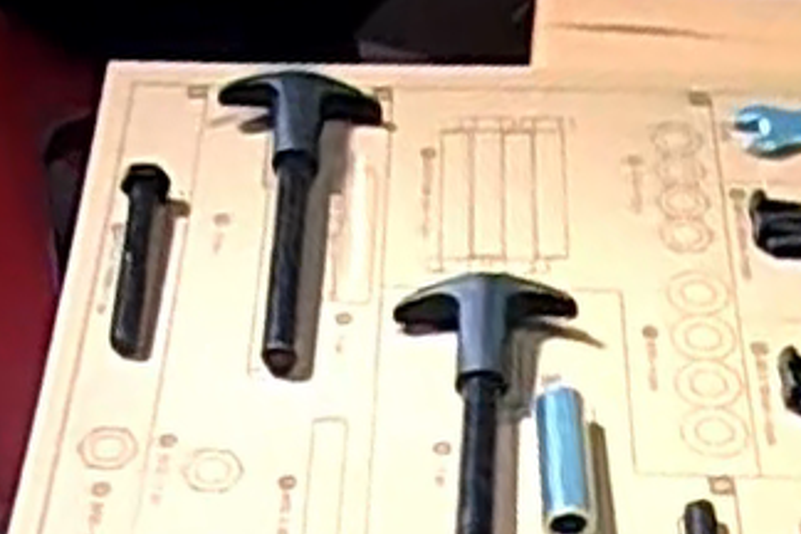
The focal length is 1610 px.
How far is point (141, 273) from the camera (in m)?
0.535
